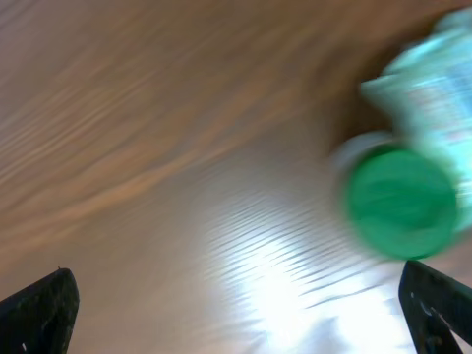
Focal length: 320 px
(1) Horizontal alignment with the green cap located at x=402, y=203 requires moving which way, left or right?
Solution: right
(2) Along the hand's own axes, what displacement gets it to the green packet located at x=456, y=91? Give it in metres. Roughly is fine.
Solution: 0.16 to the right, then 0.03 up, then 0.16 forward
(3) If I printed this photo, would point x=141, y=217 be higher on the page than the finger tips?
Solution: Yes
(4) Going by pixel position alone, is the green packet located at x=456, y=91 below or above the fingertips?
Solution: Above
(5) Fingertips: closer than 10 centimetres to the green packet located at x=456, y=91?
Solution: No
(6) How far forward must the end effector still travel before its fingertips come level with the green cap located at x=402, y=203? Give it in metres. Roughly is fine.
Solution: 0.09
